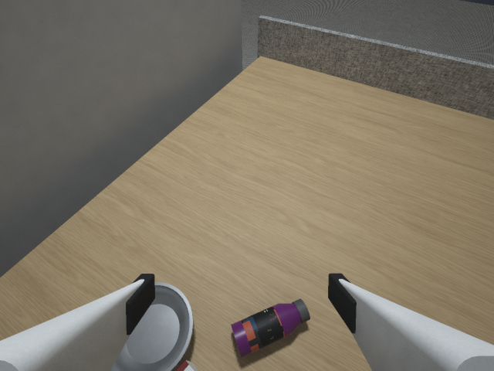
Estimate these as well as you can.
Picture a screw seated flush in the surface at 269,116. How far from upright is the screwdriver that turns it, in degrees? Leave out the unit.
0
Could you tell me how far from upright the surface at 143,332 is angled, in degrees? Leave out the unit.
90
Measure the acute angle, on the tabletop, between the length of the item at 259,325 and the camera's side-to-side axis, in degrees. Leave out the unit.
22
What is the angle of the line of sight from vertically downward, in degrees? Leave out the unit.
38
